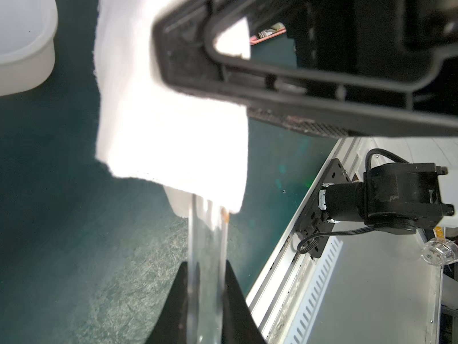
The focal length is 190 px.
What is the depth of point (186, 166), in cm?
6.4
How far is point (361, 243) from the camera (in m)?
0.413
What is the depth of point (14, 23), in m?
0.188
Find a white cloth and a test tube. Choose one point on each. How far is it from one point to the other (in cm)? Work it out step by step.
White cloth: pixel (172, 139), depth: about 6.1 cm
Test tube: pixel (201, 280), depth: about 8.1 cm
Offset in the image plane: about 5.3 cm
Depth offset = 8.1 - 6.1 = 2.0 cm
Straight-line distance = sqrt(offset in the image plane^2 + depth offset^2) = sqrt(5.3^2 + 2.0^2) = 5.7 cm
